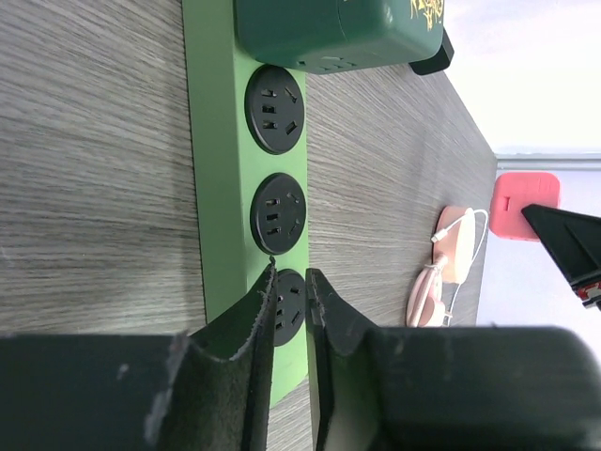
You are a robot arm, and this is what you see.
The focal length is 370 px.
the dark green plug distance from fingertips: 87 millimeters.
